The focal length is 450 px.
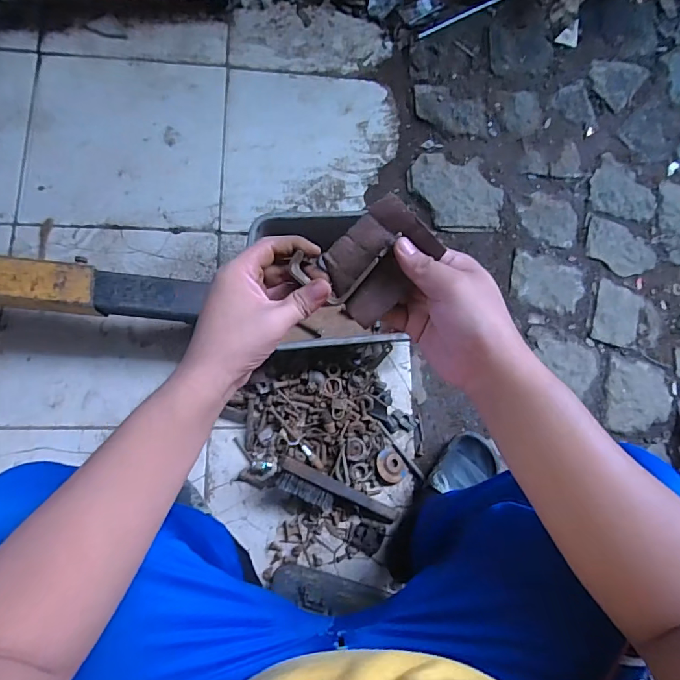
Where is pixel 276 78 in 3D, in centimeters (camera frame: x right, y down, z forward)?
(-14.0, -57.9, 99.5)

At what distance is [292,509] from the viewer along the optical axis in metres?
0.830

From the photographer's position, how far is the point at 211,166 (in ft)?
3.118

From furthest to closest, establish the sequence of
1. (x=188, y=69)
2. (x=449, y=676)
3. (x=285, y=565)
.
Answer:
(x=188, y=69), (x=285, y=565), (x=449, y=676)

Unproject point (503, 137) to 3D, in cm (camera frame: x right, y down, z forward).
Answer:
(36.9, -45.7, 101.5)

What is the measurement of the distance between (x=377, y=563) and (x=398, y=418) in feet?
0.890

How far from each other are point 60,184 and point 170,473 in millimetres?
815

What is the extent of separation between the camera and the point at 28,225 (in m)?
0.885

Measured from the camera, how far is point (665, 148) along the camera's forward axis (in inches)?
40.95

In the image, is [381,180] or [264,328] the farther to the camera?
[381,180]

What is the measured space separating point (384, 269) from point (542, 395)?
0.166m

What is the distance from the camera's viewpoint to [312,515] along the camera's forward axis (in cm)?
83.4

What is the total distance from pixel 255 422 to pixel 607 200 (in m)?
0.912

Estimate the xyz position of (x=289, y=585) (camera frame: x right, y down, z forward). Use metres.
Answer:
(-0.080, 0.388, 0.709)

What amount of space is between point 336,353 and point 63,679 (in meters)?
0.653

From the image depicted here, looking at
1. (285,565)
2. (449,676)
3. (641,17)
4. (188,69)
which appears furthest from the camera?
(641,17)

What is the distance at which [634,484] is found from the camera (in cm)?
33.9

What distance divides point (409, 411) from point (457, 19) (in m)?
0.902

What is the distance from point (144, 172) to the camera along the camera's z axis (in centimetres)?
92.7

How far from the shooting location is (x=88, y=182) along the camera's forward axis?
2.974 ft

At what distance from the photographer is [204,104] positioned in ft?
3.157

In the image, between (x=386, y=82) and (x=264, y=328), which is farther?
(x=386, y=82)

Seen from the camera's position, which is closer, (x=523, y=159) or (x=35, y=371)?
(x=35, y=371)
